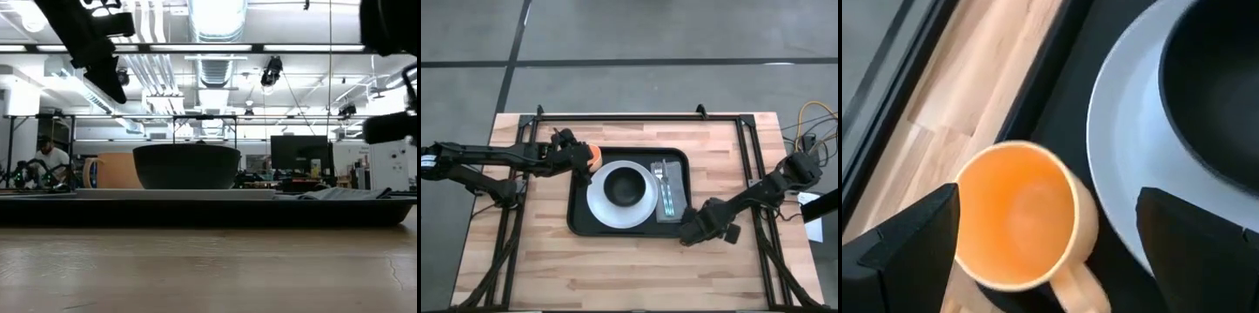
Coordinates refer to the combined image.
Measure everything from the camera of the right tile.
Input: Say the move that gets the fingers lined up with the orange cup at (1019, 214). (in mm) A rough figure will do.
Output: Move 8 mm left and 98 mm down.
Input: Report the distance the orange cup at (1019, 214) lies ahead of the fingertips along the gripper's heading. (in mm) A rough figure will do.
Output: 145 mm forward.
